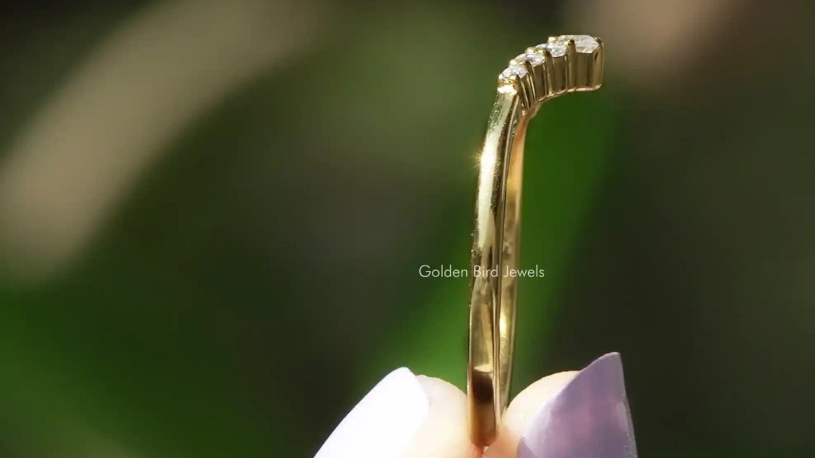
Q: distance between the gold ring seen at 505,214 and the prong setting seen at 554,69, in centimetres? About 0.9 centimeters.
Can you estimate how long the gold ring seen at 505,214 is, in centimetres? About 2.0 centimeters.
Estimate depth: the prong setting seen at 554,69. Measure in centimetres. About 7.9 centimeters.
